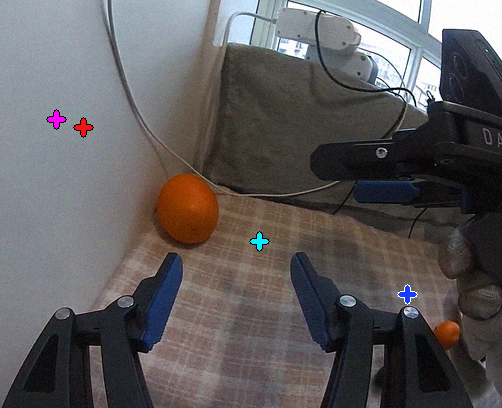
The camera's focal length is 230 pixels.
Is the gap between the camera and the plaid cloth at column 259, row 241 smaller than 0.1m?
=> nope
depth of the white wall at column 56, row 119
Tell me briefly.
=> Roughly 0.078m from the viewpoint.
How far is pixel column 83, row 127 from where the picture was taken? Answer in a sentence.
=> The depth is 0.102m.
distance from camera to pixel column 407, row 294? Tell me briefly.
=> Looks like 0.226m.
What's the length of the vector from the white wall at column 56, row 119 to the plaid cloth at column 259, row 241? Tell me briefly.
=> Approximately 0.226m.
